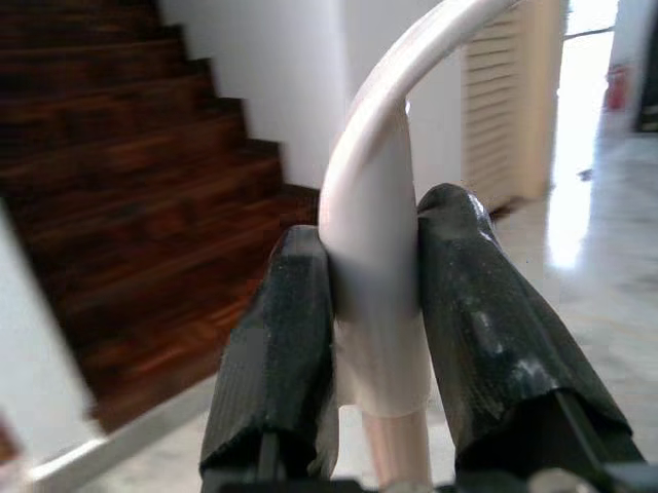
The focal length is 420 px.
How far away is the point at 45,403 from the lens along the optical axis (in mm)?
868

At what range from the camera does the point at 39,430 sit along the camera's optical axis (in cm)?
87.3

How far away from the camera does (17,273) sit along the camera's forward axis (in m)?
0.820

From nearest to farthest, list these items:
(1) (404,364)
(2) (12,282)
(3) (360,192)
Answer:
(3) (360,192), (1) (404,364), (2) (12,282)

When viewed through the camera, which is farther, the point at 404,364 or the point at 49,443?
the point at 49,443

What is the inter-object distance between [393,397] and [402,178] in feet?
0.181

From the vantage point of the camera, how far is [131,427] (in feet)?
3.152

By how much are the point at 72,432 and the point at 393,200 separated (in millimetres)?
1095

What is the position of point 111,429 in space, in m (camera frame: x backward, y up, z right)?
(-0.944, -0.436, -0.497)

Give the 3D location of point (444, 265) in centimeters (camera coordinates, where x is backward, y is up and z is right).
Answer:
(-7.0, -0.4, 2.0)

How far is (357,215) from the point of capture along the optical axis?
76 mm

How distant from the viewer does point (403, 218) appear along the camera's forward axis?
7.8 centimetres

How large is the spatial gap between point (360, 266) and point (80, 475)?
3.716ft

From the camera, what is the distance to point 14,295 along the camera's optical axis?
0.820 m

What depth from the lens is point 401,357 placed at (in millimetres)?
94

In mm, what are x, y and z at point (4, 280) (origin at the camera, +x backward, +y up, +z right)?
(-809, -82, -633)

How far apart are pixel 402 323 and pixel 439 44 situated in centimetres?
5.4

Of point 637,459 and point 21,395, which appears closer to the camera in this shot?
point 637,459

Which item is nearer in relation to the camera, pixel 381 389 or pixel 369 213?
pixel 369 213

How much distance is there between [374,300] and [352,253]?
0.039ft

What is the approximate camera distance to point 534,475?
0.084 meters

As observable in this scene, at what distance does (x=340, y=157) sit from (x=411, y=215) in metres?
0.018

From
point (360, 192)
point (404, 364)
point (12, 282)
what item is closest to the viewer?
point (360, 192)
